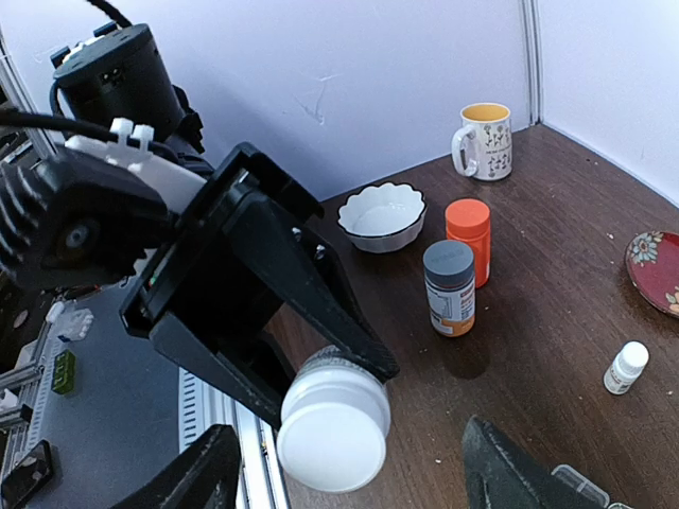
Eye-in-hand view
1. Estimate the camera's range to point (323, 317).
0.12 m
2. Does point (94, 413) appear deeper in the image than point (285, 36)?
no
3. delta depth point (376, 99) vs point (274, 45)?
0.11 m
